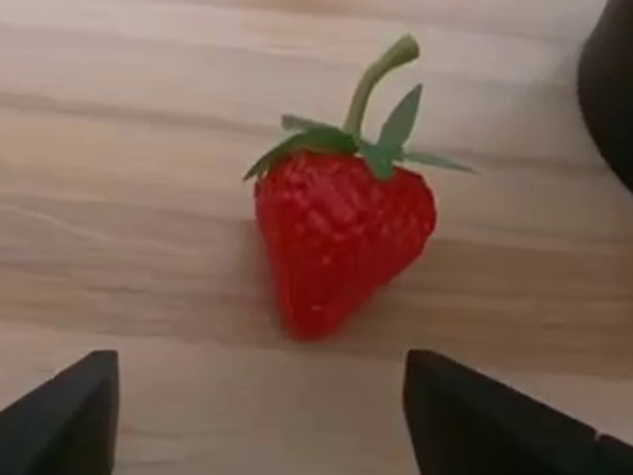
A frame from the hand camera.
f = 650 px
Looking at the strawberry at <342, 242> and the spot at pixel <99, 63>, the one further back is the spot at pixel <99, 63>.
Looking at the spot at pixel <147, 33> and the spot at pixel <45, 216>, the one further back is the spot at pixel <147, 33>.
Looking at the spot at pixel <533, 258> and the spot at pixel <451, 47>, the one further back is the spot at pixel <451, 47>.
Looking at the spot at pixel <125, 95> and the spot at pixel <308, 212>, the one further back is the spot at pixel <125, 95>.
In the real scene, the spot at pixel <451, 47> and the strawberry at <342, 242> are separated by 0.08m, point to point.
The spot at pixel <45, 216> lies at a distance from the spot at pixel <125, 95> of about 0.04m.
